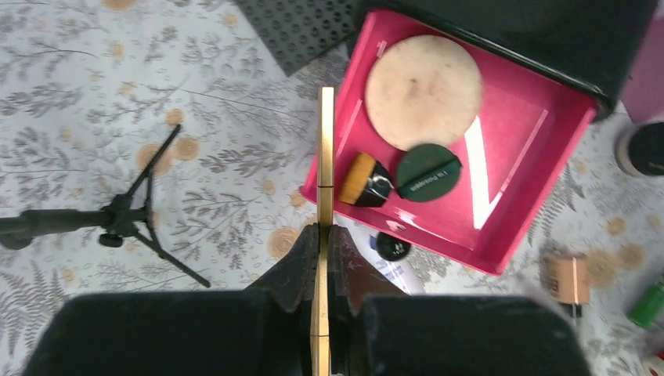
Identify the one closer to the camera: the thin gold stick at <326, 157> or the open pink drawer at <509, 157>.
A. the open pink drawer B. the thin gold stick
B
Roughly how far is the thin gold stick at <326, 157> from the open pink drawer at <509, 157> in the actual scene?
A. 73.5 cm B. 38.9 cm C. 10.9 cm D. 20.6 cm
D
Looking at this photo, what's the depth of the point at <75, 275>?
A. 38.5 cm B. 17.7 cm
A
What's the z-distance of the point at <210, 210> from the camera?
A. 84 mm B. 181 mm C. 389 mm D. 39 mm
C
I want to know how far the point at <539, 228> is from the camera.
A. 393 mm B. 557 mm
A
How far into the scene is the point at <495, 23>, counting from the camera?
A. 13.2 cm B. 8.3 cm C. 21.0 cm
C
